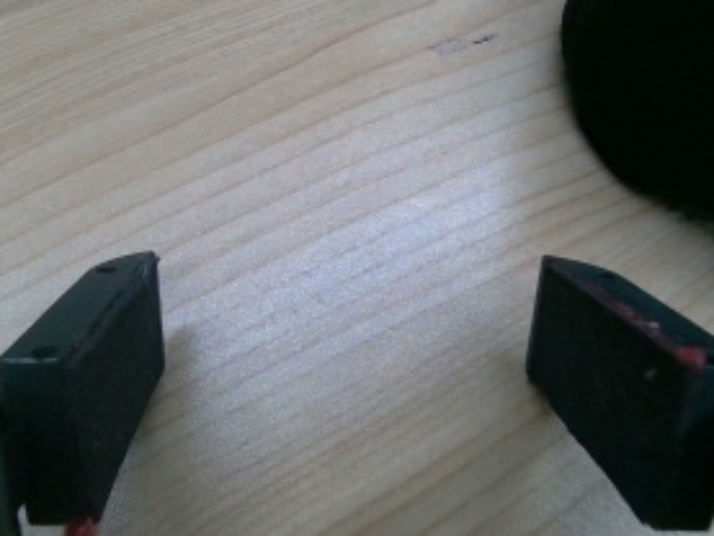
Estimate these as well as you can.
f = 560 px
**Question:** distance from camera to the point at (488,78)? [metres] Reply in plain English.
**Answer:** Seen from the camera, the point at (488,78) lies at a depth of 0.186 m.

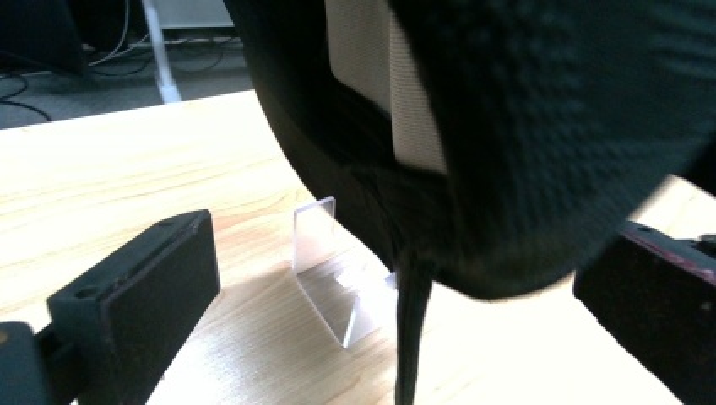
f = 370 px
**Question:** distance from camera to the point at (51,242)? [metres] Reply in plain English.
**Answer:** Seen from the camera, the point at (51,242) lies at a depth of 0.261 m.

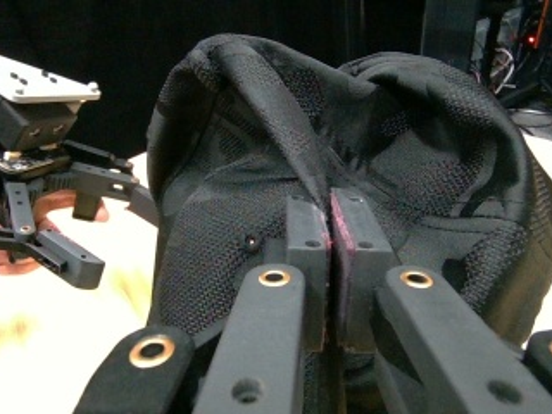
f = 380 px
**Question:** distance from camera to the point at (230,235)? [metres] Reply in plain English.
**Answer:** Seen from the camera, the point at (230,235) lies at a depth of 0.106 m.

